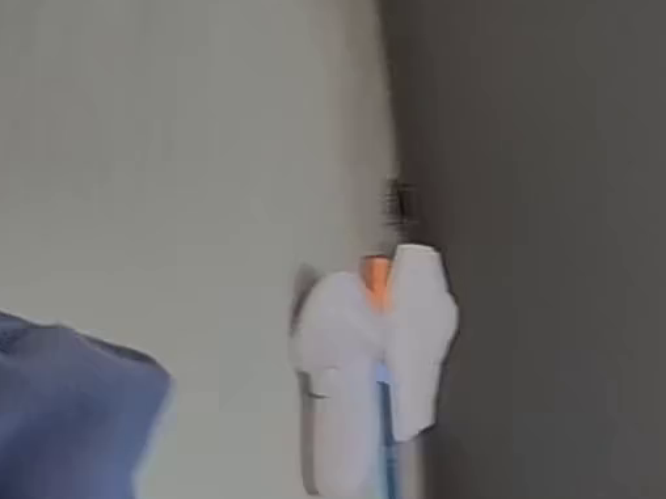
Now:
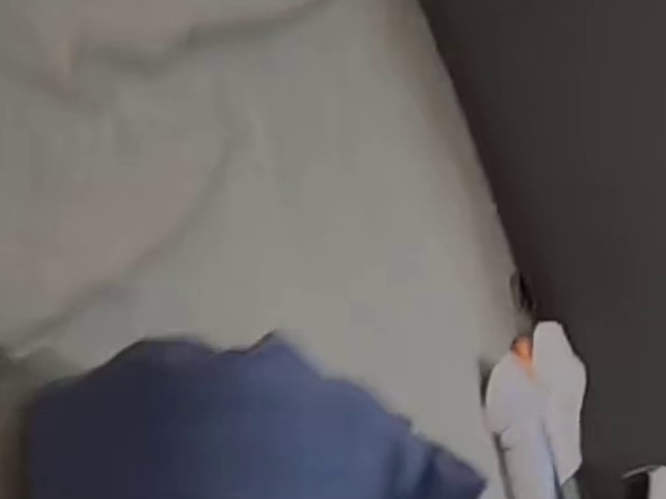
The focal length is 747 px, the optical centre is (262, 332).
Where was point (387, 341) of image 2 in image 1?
[94, 197]
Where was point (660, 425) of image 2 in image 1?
[537, 394]
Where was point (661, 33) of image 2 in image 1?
out of view
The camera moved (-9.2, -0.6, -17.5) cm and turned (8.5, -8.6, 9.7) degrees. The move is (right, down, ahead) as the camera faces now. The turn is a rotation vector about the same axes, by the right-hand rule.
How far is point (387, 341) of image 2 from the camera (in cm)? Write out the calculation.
In image 1: (94, 197)
Lens distortion: small
Without the rotation = (94, 197) rotated by (-8.5, 8.6, -9.7) degrees = (200, 330)
Shift in x = 200 - 387 = -187 px
Pixels from centre = 200 - 262 = -62 px
Depth = (focal length · move right - pixels from centre · move ahead) / shift = (747 · (-9.2) - (-62) · (-17.5)) / (-187) = (-6872.4 - 1085) / (-187) = -7957.4 / (-187) = 42.6 cm
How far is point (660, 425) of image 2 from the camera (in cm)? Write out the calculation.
In image 1: (537, 394)
Lens distortion: too large to triangulate
Depth by eye ≈ 80.7 cm
